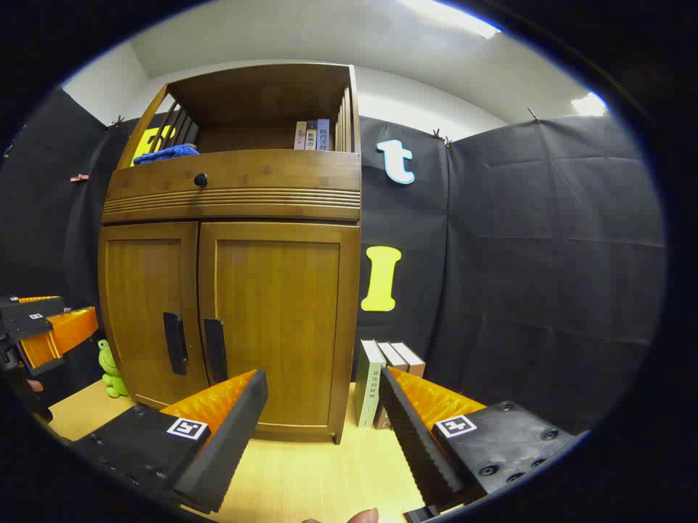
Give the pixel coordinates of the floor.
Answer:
(297, 480)

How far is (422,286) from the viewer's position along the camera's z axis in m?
1.097

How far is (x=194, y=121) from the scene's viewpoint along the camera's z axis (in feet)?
2.040

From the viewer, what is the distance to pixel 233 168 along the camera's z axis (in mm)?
360

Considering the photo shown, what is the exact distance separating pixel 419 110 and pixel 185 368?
1760 mm

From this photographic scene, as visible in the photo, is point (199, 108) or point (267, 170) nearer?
point (267, 170)

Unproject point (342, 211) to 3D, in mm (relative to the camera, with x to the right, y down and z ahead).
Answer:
(-9, -99, 396)

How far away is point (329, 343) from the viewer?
1.282 feet

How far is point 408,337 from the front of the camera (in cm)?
109.6

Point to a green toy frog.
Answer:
[109,368]

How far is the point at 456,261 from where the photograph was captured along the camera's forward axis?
42.05 inches

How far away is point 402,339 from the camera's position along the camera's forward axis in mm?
1092

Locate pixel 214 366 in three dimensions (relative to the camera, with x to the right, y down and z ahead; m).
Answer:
(-0.233, 0.214, 0.326)

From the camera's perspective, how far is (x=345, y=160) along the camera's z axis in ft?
1.323

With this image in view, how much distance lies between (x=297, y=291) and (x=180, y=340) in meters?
0.237

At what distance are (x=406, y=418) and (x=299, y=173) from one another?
1.360ft

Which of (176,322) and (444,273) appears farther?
(444,273)

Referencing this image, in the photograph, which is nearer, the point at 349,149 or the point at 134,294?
the point at 134,294

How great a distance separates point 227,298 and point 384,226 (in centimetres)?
82.4
